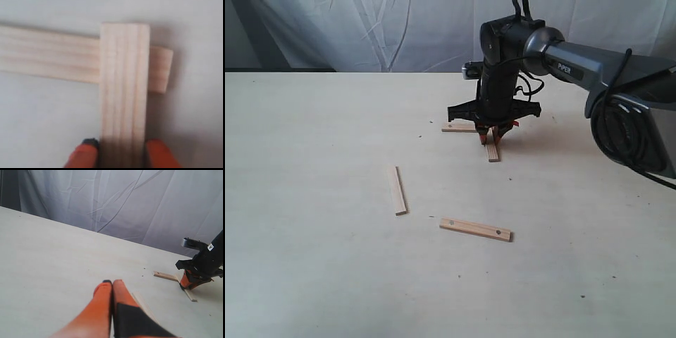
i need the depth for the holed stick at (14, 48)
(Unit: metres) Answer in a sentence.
I'd say 0.115 meters.

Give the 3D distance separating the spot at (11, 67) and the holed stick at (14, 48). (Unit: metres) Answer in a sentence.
I get 0.007 meters.

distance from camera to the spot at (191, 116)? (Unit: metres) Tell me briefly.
Around 0.123 meters.

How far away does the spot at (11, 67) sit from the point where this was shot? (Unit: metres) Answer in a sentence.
The spot at (11, 67) sits about 0.116 meters away.

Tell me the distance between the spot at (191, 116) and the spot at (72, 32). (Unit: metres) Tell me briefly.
Looks like 0.059 meters.

